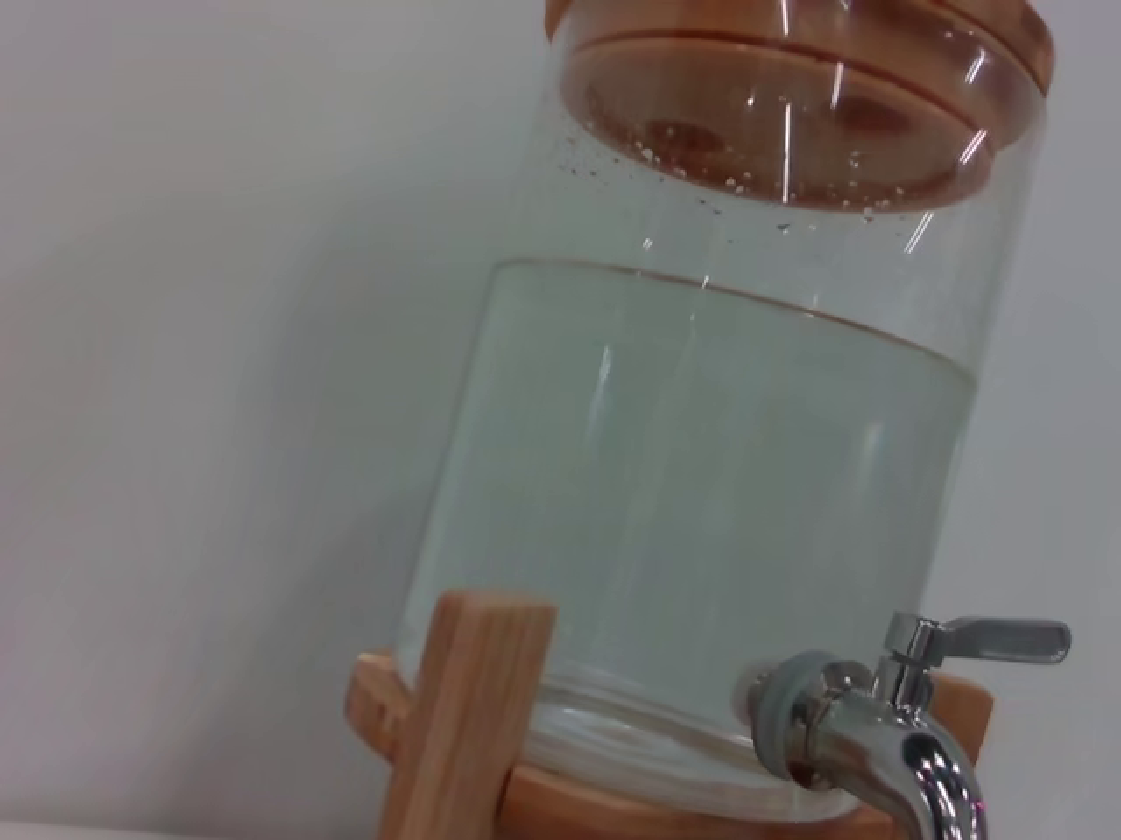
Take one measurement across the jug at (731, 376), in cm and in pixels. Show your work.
True span: about 13.7 cm
Endpoints: (484, 317), (962, 431)
Span in pixels = sqrt((962 - 484)^2 + (431 - 317)^2) = 491 px
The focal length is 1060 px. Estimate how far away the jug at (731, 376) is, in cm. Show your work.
Distance from the camera = focal length * true span / span in pixels = 1060 * 13.7 / 491 = 29.6 cm
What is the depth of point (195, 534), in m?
0.415
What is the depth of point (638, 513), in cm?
27.1
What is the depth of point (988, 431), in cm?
59.5
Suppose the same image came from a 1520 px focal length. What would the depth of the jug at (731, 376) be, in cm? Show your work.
Distance from the camera = focal length * true span / span in pixels = 1520 * 13.7 / 491 = 42.4 cm
